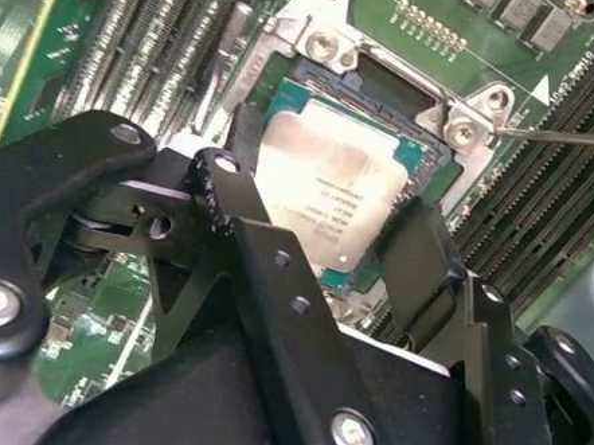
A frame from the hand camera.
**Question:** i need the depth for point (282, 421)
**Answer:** 6.3 centimeters or so.

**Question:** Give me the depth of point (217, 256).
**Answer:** Roughly 9.3 centimeters from the viewpoint.

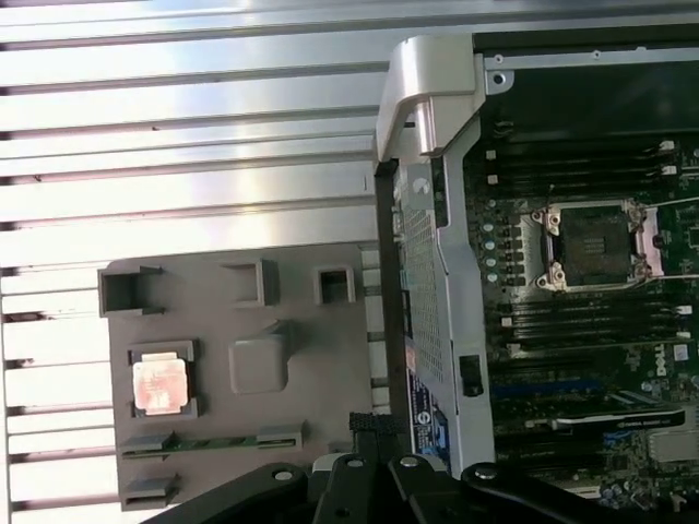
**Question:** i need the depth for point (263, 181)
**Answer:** 37.8 centimeters or so.

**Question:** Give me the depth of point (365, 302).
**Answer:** Roughly 37.4 centimeters from the viewpoint.

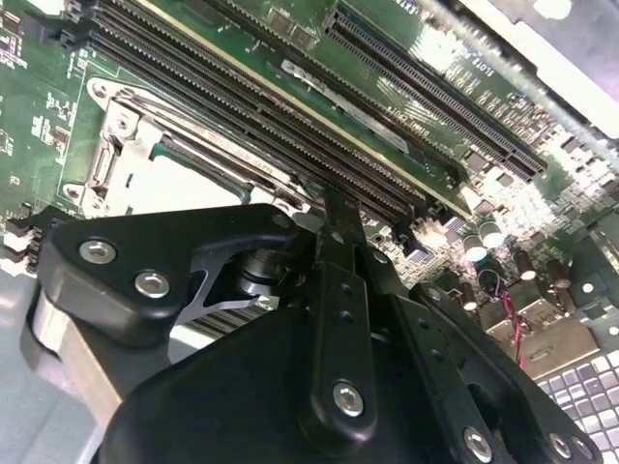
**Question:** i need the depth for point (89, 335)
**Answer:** 6.7 centimeters or so.

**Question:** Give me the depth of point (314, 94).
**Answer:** Roughly 13.1 centimeters from the viewpoint.

